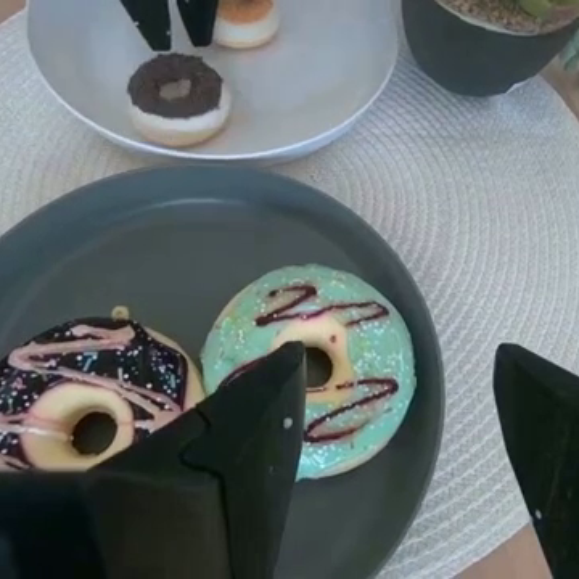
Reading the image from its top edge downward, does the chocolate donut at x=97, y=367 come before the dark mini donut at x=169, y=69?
no
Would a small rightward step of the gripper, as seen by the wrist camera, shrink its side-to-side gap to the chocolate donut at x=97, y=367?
no
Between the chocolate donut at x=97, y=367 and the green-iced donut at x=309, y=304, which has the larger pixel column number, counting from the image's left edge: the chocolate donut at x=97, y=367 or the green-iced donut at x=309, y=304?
the green-iced donut
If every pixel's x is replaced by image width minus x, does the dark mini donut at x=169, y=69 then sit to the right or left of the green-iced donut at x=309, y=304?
right
